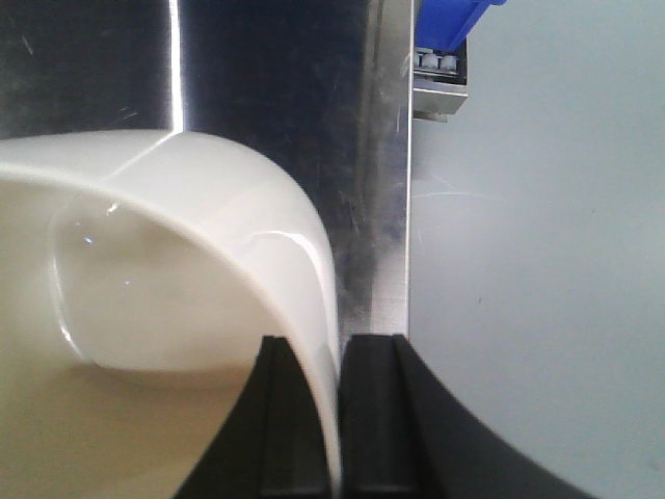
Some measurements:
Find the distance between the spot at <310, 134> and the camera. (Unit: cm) 29.2 cm.
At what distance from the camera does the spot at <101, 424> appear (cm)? 17.0 cm.
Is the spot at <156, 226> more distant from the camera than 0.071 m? Yes.
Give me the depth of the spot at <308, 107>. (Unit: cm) 29.8 cm.
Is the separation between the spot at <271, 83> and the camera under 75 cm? Yes.
